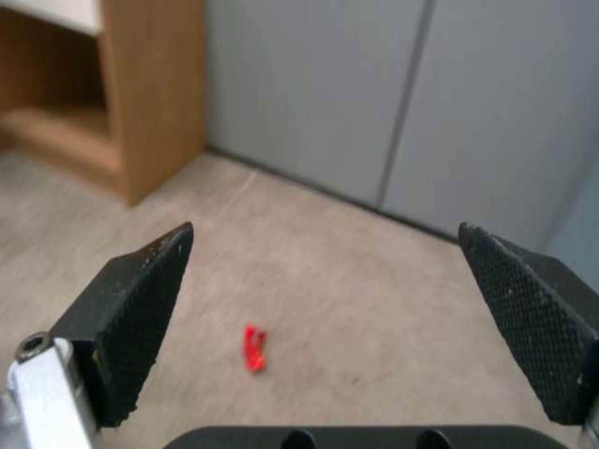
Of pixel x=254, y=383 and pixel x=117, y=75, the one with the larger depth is pixel x=117, y=75.
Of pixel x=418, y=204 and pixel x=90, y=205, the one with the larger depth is pixel x=418, y=204.
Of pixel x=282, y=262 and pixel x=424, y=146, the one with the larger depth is pixel x=424, y=146.
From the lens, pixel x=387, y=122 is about 813 mm away.
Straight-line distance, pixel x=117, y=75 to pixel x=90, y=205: 247 mm.
